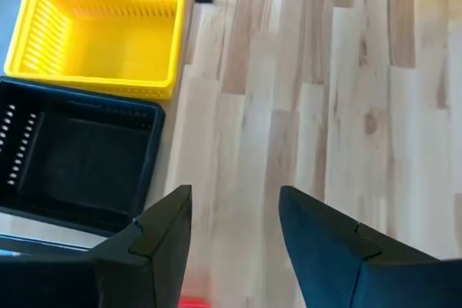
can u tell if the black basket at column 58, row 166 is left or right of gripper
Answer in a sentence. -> I'm going with left.
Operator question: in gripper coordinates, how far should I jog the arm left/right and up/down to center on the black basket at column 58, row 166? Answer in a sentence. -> It's 16.6 centimetres to the left and 5.8 centimetres down.
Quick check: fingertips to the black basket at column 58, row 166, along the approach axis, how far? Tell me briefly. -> 16.6 centimetres or so.
